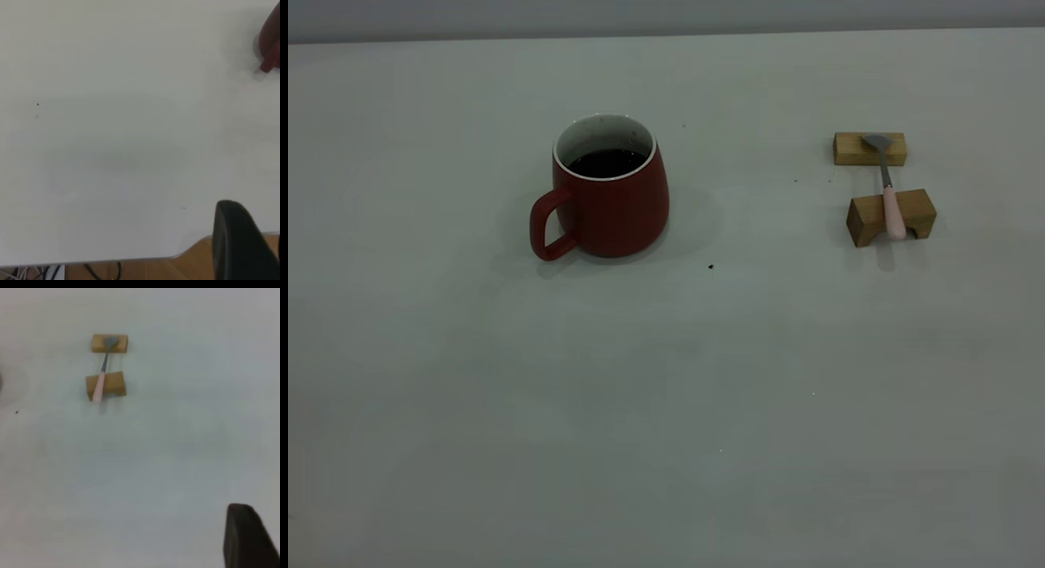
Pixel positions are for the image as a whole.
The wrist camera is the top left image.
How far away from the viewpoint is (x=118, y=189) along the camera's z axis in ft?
1.57

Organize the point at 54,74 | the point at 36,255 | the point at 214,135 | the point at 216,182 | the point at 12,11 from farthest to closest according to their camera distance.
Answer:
the point at 12,11 > the point at 54,74 > the point at 214,135 > the point at 216,182 > the point at 36,255

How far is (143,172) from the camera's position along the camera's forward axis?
0.49 metres

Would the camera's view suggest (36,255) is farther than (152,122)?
No

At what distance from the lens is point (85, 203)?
46.9cm

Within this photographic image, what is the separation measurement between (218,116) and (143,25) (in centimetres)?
21.2

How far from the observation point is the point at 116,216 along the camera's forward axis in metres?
0.46

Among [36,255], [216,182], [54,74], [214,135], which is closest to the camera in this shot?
[36,255]

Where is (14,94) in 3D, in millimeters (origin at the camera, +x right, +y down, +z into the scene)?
(-191, -70, 543)

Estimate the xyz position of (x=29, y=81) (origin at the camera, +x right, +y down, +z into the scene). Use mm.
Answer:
(-172, -92, 555)

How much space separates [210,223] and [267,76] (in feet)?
0.86

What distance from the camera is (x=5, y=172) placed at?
0.48 meters

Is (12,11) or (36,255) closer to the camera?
(36,255)

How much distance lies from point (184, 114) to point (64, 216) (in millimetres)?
228

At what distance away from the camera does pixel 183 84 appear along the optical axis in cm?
56.4

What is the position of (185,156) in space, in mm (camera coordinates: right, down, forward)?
(64, 24, 507)

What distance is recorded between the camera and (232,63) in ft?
1.93

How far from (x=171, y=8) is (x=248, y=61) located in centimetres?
16.6

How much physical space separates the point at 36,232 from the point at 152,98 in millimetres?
255

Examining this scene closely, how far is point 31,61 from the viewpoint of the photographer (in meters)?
0.57

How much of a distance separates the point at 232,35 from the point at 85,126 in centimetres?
29.7

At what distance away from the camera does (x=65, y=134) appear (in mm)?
515

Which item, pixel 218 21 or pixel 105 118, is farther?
pixel 218 21
